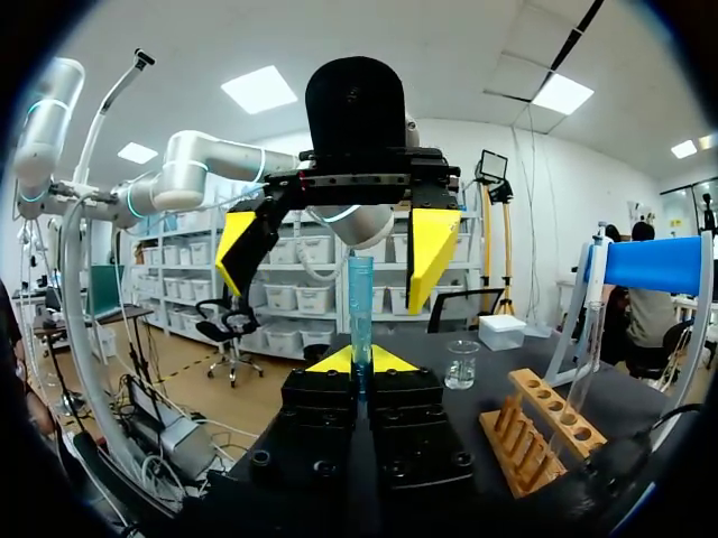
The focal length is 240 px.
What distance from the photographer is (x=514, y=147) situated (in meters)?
2.183

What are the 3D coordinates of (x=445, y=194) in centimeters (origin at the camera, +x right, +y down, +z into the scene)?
(4.4, -3.6, 11.7)

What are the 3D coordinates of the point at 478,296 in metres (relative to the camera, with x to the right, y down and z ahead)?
(0.578, 0.172, 1.084)

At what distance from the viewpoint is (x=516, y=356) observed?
1.496ft

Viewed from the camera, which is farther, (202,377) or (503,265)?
(503,265)

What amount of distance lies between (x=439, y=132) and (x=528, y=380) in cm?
273.0

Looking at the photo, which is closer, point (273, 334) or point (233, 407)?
point (233, 407)

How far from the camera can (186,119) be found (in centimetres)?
180.7

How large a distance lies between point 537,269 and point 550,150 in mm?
1599

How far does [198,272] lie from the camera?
2554mm

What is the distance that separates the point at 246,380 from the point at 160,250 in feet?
7.075

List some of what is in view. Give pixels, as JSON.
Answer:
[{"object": "test tube", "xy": [359, 304]}]

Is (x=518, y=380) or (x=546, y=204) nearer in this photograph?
(x=518, y=380)

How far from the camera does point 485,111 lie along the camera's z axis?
2004mm

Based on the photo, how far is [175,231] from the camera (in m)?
2.186

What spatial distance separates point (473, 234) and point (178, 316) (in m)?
3.512

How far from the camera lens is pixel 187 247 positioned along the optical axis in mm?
2238

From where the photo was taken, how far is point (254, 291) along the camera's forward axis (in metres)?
2.078
